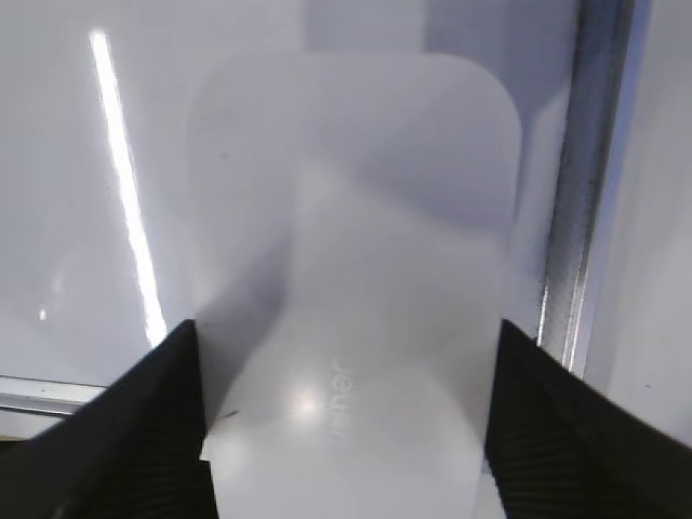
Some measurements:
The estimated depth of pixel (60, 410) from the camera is 25.2 centimeters.
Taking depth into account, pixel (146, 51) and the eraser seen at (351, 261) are 13.1 centimeters apart.
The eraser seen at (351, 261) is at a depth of 10.0 centimeters.
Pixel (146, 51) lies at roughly 18.6 centimeters from the camera.
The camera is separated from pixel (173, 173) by 20.3 centimeters.
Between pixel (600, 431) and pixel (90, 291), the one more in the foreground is pixel (600, 431).
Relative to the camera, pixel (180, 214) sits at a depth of 21.0 centimeters.
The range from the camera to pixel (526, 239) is 18.7 centimeters.
